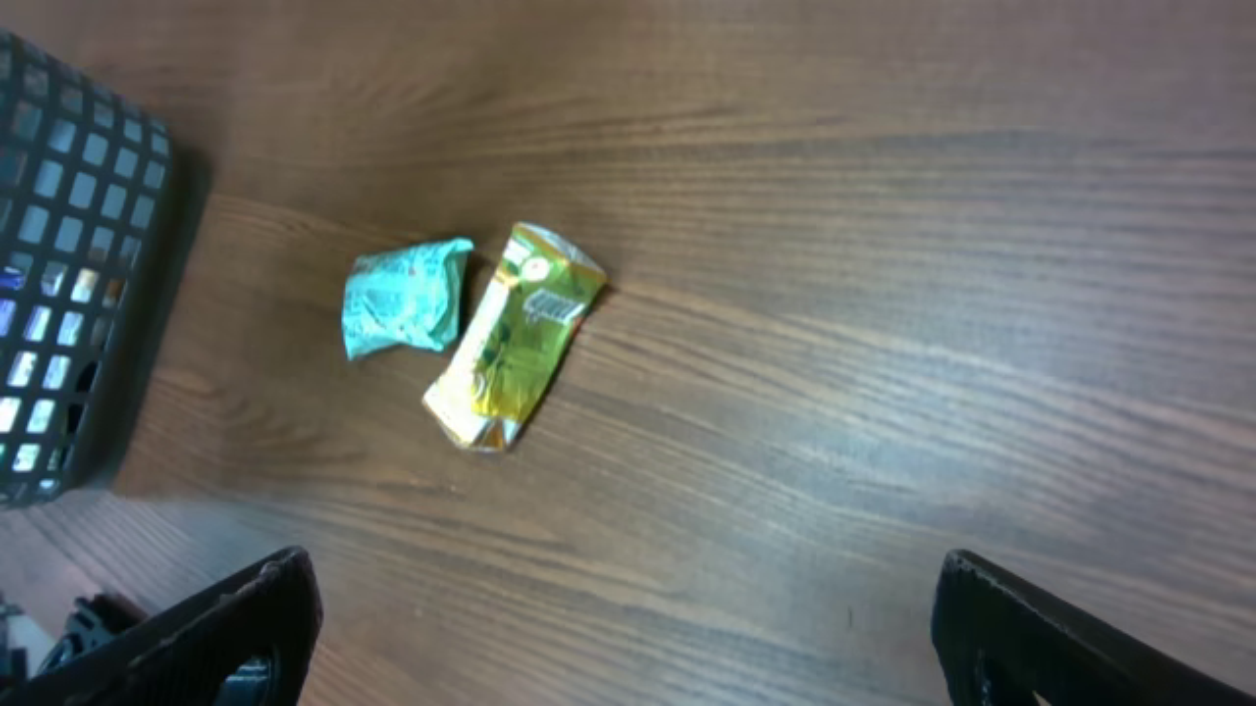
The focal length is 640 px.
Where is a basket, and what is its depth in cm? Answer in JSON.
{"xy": [99, 183], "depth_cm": 52.1}
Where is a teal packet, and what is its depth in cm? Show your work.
Pixel: (403, 291)
Edges: (403, 250), (413, 345)
Size in the image = sqrt((413 - 403)^2 + (345 - 250)^2) = 96 px
Physical size ≈ 6.5 cm
Distance = focal length * physical size / size in the image = 640 * 6.5 / 96 = 43.3 cm
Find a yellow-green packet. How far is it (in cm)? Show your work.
Pixel: (481, 399)
Edges: (456, 442), (566, 242)
Size in the image = sqrt((566 - 456)^2 + (442 - 242)^2) = 228 px
Physical size ≈ 13.3 cm
Distance = focal length * physical size / size in the image = 640 * 13.3 / 228 = 37.3 cm
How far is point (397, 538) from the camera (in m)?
0.437
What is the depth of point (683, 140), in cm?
40.3
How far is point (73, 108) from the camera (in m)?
0.500
